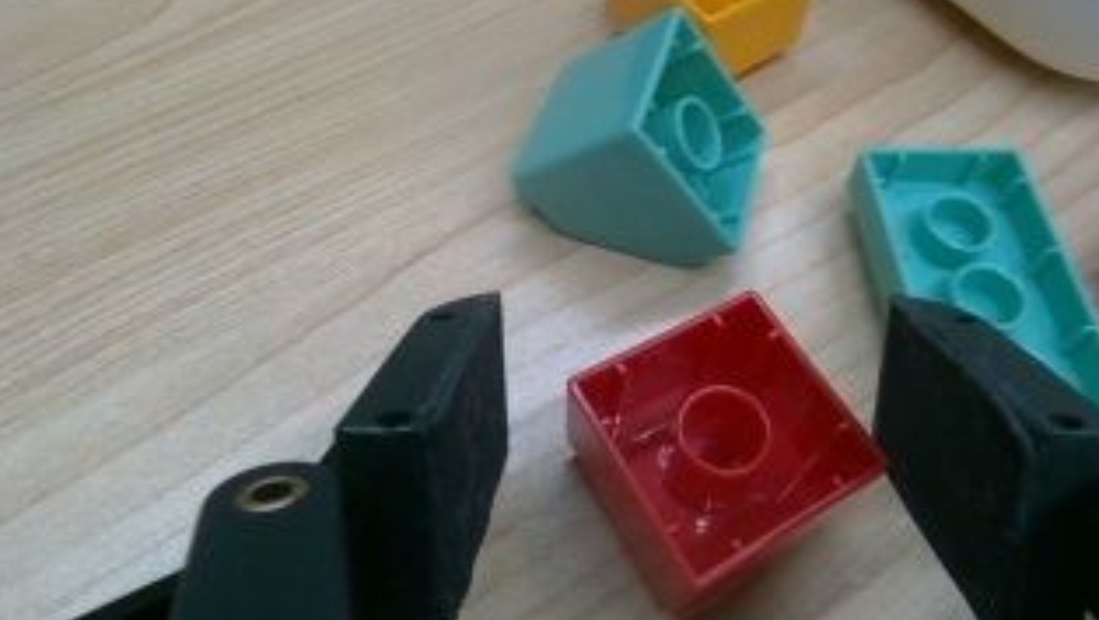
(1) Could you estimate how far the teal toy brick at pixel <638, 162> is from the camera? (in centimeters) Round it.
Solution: 12 centimeters
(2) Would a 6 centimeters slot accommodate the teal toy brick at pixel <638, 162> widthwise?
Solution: yes
